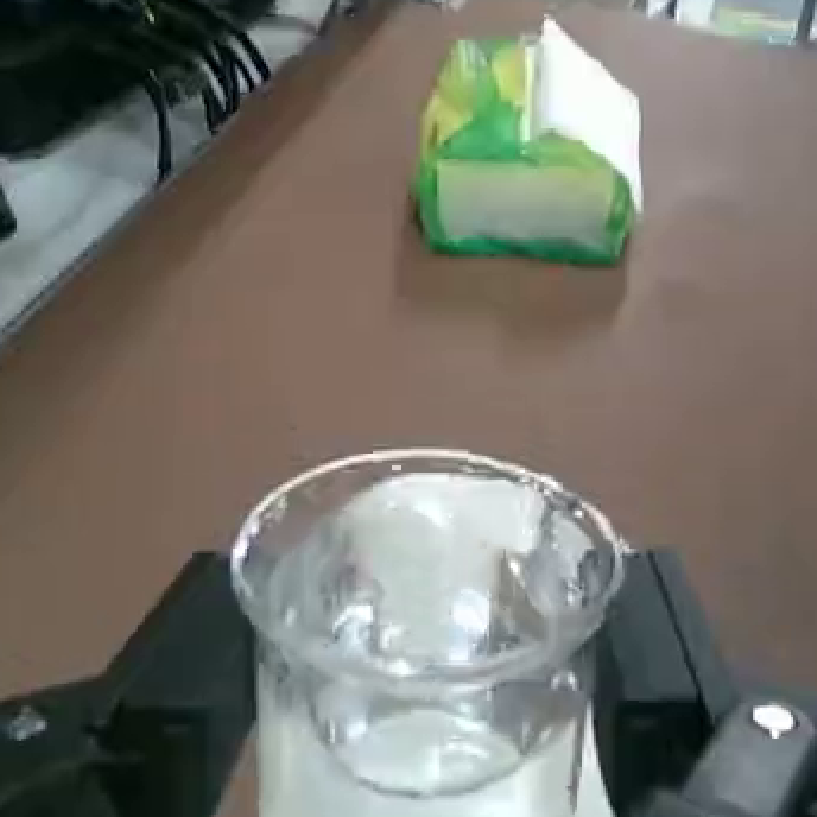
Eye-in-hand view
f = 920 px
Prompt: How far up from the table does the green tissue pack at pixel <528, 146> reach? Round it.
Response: Approx. 3 in.

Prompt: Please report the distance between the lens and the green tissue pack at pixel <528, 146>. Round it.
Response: Approx. 17 in.

